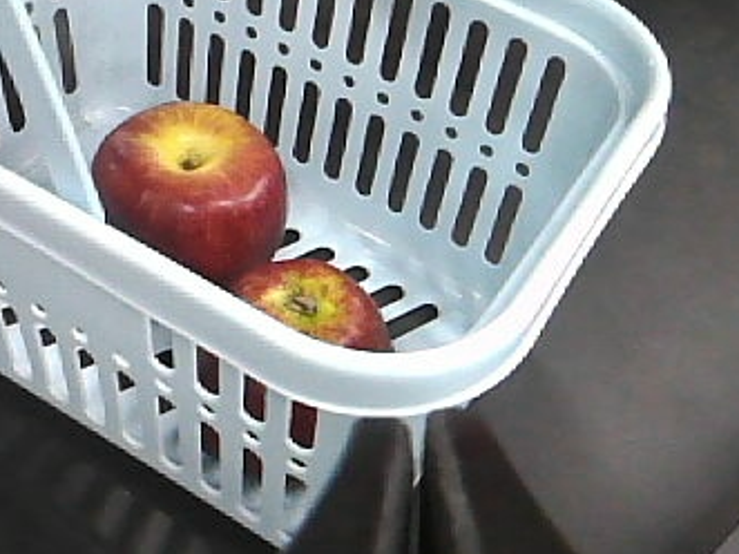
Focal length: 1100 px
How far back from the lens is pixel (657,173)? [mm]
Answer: 558 millimetres
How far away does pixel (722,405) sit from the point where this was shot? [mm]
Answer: 469 millimetres
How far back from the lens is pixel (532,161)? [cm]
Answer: 41.9 centimetres
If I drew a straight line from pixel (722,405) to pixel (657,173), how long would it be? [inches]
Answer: 5.5 inches
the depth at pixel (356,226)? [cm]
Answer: 47.3 centimetres
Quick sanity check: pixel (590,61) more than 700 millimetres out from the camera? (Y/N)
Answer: N
